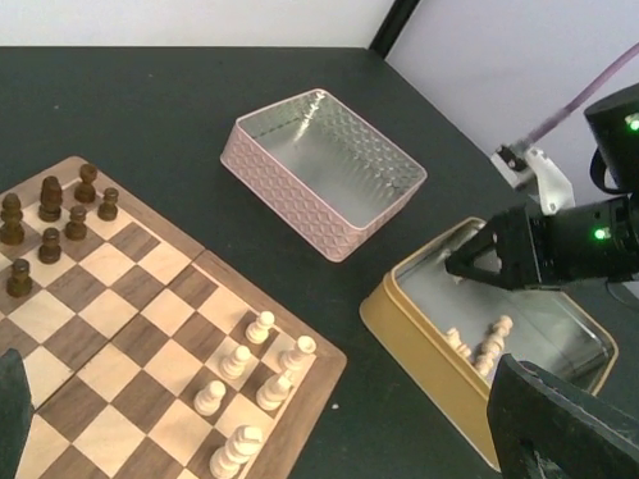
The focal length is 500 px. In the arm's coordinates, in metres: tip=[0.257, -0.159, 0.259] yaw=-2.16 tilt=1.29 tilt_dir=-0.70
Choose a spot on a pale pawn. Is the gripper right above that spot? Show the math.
Pale pawn: pixel (209, 396)
Going straight down, the gripper lands: below the picture
Error right in the picture ≈ 0.040 m
Error up in the picture ≈ 0.100 m
Picture right, in the arm's axes = (cos(yaw), sin(yaw)) = (cos(-2.16), sin(-2.16)) = (-0.556, -0.831)
Picture up, in the arm's axes = (-sin(yaw), cos(yaw)) = (0.831, -0.556)
Move = error right × picture right + error up × picture up = 0.040 × (-0.556, -0.831) + 0.100 × (0.831, -0.556) = (0.061, -0.089) m
Goal = tip + move = (0.257, -0.159) + (0.061, -0.089) = (0.318, -0.248) m
Length of the move = √(0.061² + (-0.089)²) = 0.108 m
Lined up (within 0.02 m)? 0.108 ≥ 0.02, so no
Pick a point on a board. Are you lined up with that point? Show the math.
Board: pixel (123, 328)
Going straight down, the gripper lands: below the picture
Error right in the picture ≈ -0.019 m
Error up in the picture ≈ 0.147 m
Picture right, in the arm's axes = (cos(yaw), sin(yaw)) = (cos(-2.16), sin(-2.16)) = (-0.556, -0.831)
Picture up, in the arm's axes = (-sin(yaw), cos(yaw)) = (0.831, -0.556)
Move = error right × picture right + error up × picture up = -0.019 × (-0.556, -0.831) + 0.147 × (0.831, -0.556) = (0.133, -0.066) m
Goal = tip + move = (0.257, -0.159) + (0.133, -0.066) = (0.390, -0.225) m
Length of the move = √(0.133² + (-0.066)²) = 0.148 m
Lined up (within 0.02 m)? 0.148 ≥ 0.02, so no
